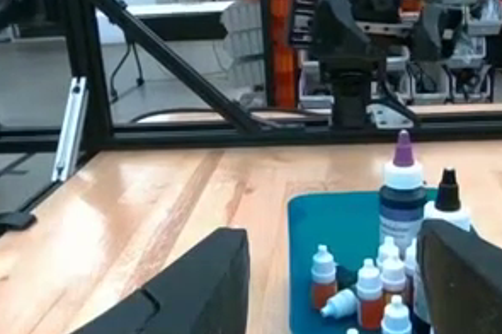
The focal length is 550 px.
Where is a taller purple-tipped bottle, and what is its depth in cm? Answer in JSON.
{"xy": [404, 171], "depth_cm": 38.6}
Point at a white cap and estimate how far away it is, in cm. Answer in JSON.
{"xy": [395, 312], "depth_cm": 34.6}
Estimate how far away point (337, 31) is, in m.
0.55
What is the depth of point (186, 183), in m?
0.69
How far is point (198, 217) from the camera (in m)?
0.59
